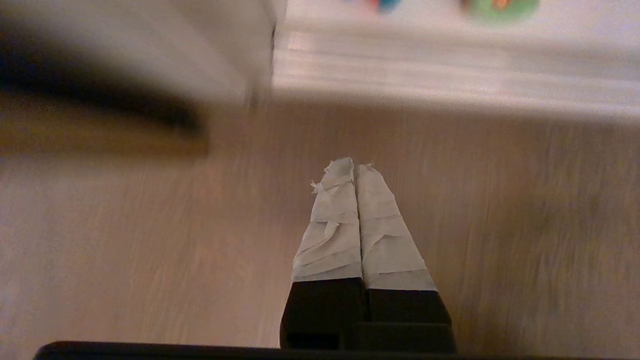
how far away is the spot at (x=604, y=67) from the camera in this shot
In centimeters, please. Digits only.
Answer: 52.1
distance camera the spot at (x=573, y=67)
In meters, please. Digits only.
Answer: 0.520
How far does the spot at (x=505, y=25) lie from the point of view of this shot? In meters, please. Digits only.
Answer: 0.502
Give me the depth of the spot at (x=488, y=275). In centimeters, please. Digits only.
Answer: 62.0
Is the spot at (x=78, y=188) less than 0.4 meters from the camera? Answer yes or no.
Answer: no
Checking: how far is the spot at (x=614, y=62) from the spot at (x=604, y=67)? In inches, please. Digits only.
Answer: 0.7
